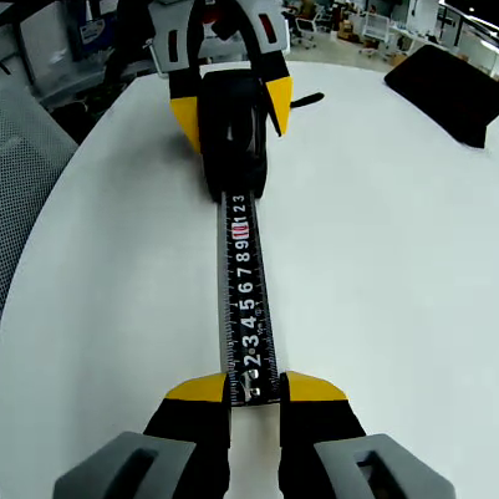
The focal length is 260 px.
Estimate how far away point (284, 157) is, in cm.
22.9
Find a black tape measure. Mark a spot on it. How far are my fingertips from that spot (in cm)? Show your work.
Where the fingertips would meet: pixel (263, 364), depth: about 12.5 cm
Black tape measure: pixel (251, 370), depth: about 11.7 cm
Ahead = object depth - fingertip depth = 11.7 - 12.5 = -0.8 cm
Right of the fingertips: about -0.6 cm
Down from the fingertips: about -0.1 cm
Straight-line distance = sqrt(ahead^2 + right^2 + down^2) = sqrt((-0.8)^2 + (-0.6)^2 + (-0.1)^2) = 1.0 cm
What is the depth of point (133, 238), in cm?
17.9
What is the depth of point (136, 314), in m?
0.146
